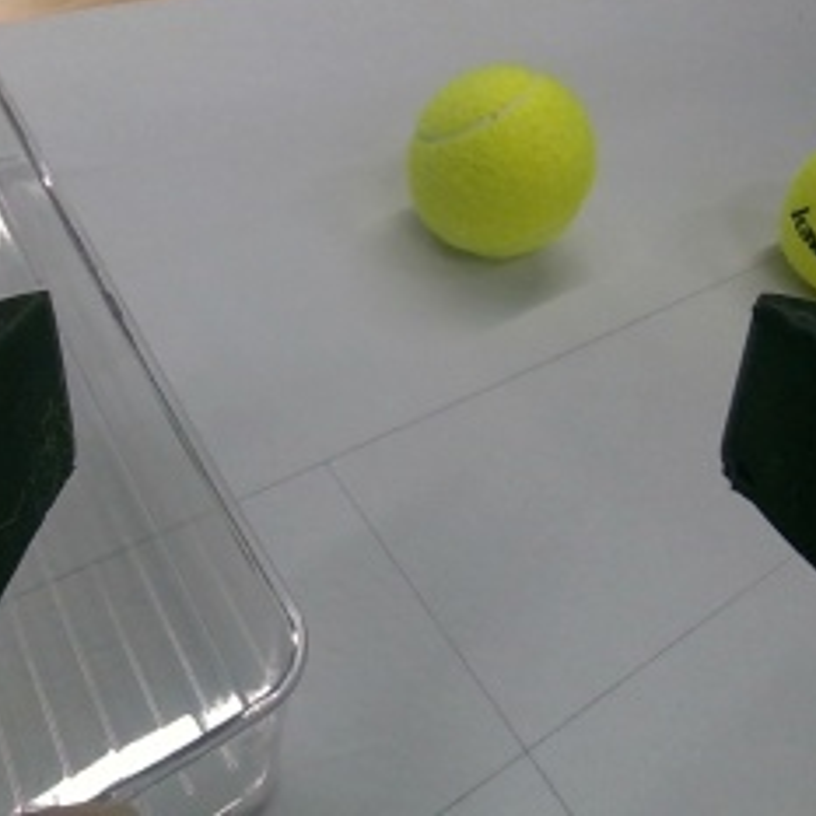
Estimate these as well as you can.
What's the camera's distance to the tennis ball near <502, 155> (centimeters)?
Roughly 24.3 cm from the viewpoint.

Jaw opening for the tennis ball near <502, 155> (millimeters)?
Best guess: 62 mm.

